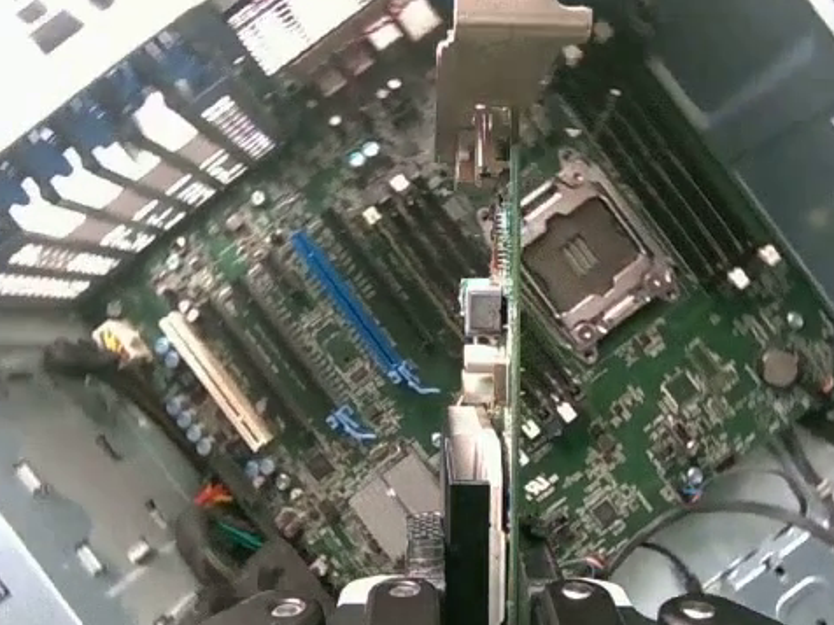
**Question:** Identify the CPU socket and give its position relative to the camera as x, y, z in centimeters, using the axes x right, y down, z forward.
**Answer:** (8.2, -3.2, 37.3)

